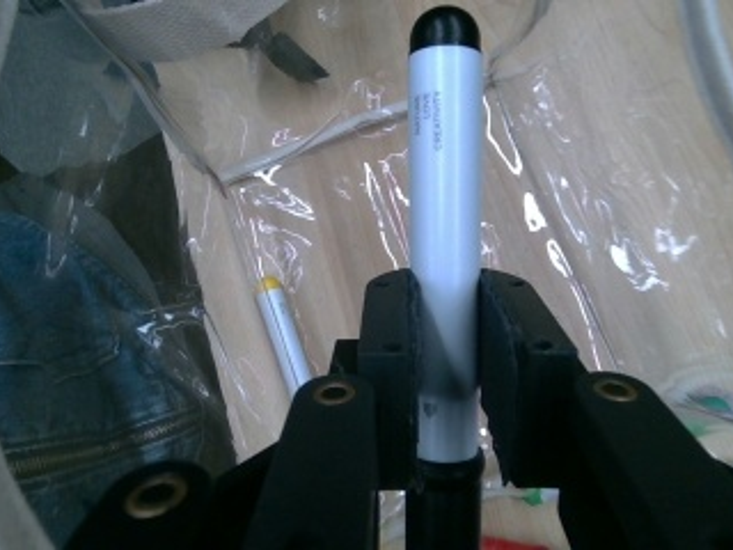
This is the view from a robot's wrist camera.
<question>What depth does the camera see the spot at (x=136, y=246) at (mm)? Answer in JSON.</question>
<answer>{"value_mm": 357}</answer>
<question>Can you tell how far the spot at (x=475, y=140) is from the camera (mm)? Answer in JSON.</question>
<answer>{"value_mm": 103}</answer>
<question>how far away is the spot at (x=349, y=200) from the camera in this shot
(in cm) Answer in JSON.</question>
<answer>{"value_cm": 32.4}</answer>
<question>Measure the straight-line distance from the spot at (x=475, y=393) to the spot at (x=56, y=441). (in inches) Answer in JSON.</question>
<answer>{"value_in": 10.0}</answer>
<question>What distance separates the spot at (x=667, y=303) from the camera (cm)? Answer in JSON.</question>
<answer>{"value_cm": 30.2}</answer>
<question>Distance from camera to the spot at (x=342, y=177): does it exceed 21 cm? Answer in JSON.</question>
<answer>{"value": true}</answer>
